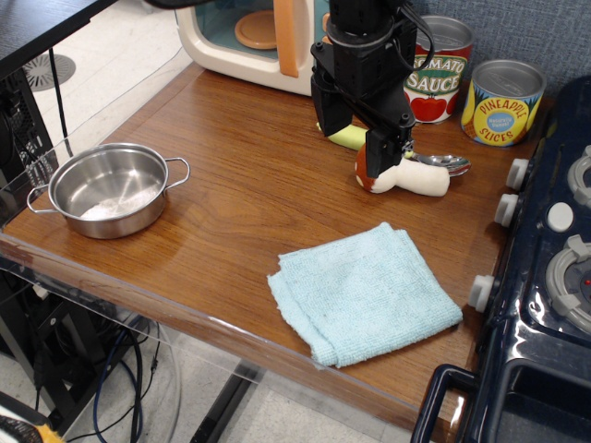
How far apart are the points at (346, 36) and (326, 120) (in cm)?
10.0
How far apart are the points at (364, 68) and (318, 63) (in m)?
0.069
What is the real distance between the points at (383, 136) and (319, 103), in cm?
7.0
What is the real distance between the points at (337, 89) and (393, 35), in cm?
6.7
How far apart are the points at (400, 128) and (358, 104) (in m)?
0.048
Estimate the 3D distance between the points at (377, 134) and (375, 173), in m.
0.038
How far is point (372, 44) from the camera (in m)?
0.323
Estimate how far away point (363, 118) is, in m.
0.381
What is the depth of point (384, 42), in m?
0.335
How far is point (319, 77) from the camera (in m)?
0.396
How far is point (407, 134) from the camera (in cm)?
35.3
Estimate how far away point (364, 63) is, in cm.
33.7
